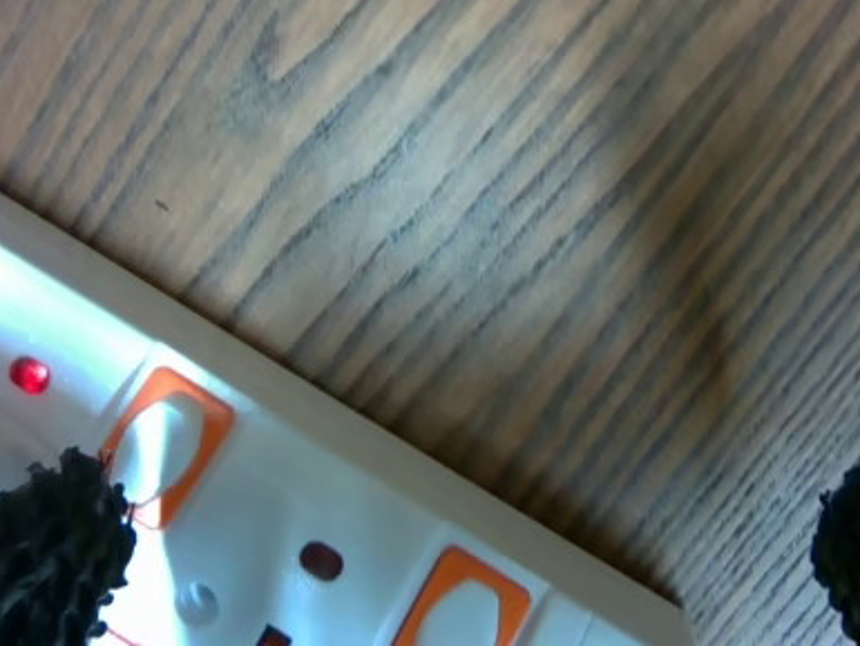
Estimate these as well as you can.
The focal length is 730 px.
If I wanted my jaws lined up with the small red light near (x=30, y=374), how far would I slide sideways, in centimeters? Left by 7.1 centimeters
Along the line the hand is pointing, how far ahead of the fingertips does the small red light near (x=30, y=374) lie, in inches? Approximately 0.8 inches
